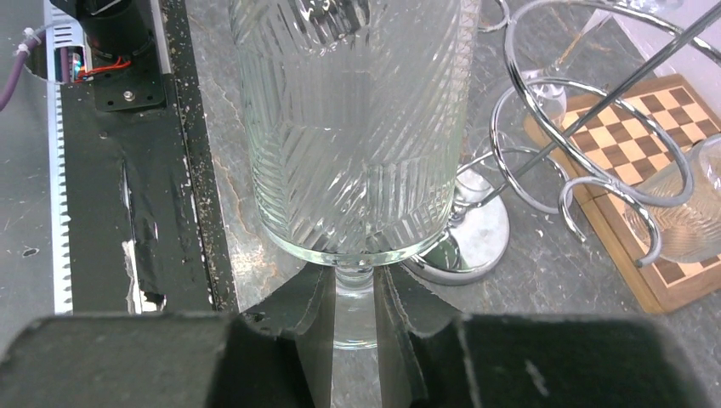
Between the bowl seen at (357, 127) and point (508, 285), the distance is 37 centimetres.
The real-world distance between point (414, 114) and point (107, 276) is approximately 36 centimetres.
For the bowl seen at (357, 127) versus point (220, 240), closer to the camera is the bowl seen at (357, 127).
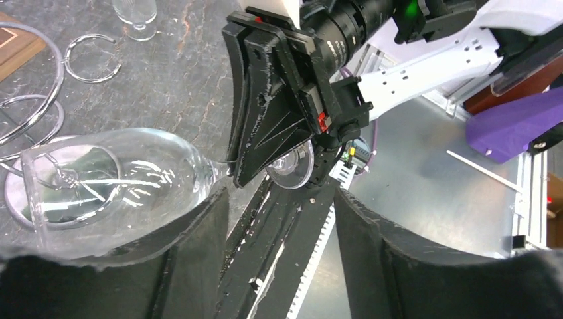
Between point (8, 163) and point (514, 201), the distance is 95 centimetres.
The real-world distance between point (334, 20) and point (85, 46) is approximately 49 centimetres.
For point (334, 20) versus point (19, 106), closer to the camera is point (334, 20).
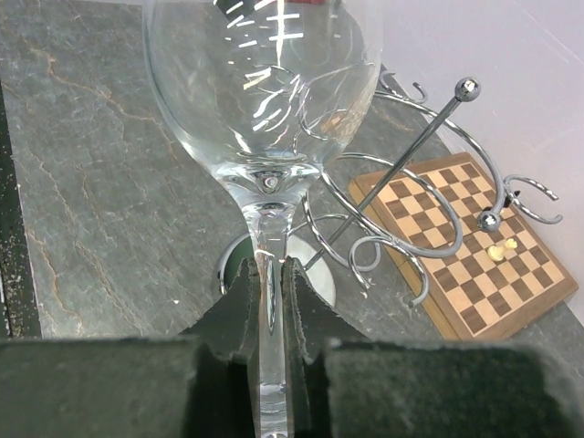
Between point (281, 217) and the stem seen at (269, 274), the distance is 2 centimetres.
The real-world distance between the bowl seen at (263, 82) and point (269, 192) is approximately 3 centimetres.
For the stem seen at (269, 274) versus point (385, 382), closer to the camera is point (385, 382).
